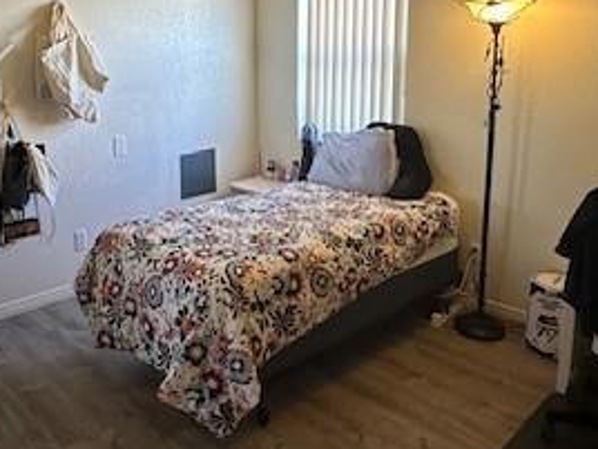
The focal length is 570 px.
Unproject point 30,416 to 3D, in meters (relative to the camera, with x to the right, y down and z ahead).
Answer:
(-1.21, 0.83, 2.58)

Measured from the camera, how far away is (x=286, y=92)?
14.4 ft

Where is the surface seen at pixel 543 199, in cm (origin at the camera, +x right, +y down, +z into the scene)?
(134, -17, 333)

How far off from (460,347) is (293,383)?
3.21 feet

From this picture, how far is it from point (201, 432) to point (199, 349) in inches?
15.4

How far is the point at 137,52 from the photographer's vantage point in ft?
12.0

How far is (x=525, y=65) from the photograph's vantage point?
3203mm

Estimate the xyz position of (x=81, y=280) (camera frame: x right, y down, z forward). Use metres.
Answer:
(-1.13, 0.27, 2.90)

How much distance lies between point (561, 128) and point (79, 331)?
2912 mm

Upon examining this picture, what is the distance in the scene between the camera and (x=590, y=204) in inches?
89.2

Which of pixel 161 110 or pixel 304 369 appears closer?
pixel 304 369

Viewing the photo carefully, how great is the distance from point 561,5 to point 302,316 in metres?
2.10

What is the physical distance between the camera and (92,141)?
3.57 m

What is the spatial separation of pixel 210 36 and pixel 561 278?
2.79m

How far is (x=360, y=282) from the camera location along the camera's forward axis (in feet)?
9.66

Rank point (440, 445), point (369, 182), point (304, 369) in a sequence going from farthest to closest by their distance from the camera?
point (369, 182)
point (304, 369)
point (440, 445)

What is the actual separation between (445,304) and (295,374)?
1.14 metres

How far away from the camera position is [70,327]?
335 cm

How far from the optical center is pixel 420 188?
11.7 ft

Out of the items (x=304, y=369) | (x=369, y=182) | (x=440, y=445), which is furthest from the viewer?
(x=369, y=182)

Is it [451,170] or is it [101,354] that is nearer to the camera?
[101,354]

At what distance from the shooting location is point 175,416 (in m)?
2.62

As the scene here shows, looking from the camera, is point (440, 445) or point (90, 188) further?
point (90, 188)
